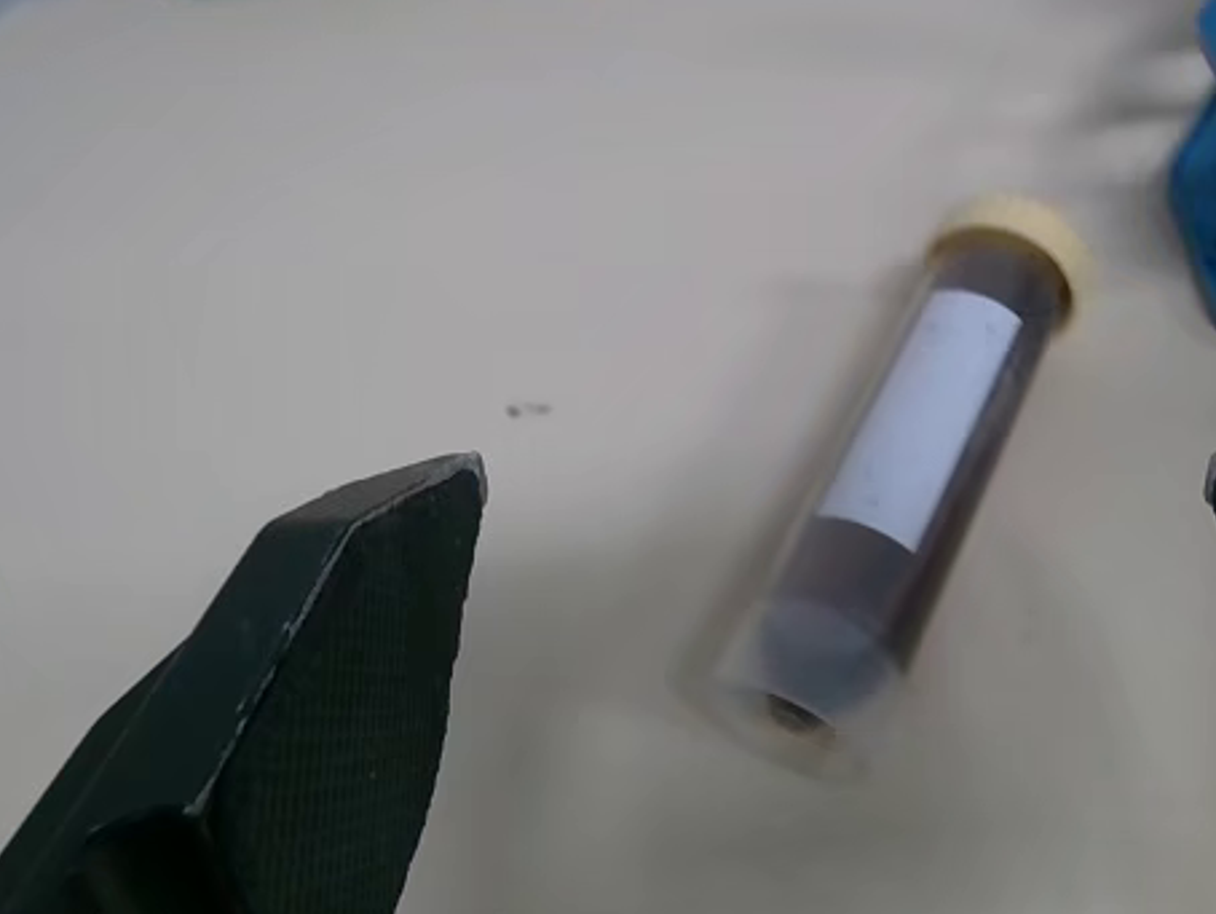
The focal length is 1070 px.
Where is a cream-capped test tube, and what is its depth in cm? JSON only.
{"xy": [807, 676], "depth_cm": 14.4}
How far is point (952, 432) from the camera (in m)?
0.168
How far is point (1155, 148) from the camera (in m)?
0.260
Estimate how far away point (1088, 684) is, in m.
0.170
